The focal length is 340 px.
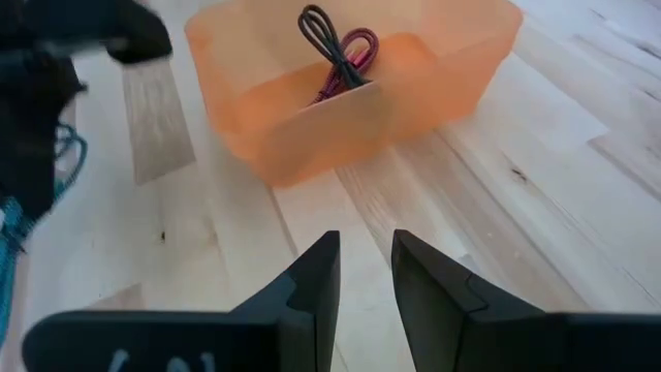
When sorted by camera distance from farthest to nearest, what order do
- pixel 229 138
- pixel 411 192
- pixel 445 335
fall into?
pixel 411 192 → pixel 229 138 → pixel 445 335

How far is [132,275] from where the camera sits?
212 mm

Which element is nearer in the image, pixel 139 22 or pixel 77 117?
pixel 139 22

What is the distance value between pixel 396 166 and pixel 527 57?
0.145 meters

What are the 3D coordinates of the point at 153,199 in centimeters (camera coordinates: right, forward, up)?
(-13.0, 24.0, -0.9)

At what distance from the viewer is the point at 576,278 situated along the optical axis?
0.177 m

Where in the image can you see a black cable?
[336,47]

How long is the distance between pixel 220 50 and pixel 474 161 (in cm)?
19.7

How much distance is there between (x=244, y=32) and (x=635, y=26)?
0.304 m

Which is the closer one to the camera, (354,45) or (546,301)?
(546,301)

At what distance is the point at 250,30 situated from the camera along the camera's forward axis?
0.249 metres

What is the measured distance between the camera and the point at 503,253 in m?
0.188

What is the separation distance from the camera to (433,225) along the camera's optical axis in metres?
0.203

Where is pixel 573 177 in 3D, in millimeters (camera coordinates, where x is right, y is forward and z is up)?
(147, 206, 6)

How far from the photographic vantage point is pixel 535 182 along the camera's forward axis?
0.208 m

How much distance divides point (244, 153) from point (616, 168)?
22.2cm

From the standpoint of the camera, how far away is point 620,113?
0.225m

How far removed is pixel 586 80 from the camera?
24.4 cm
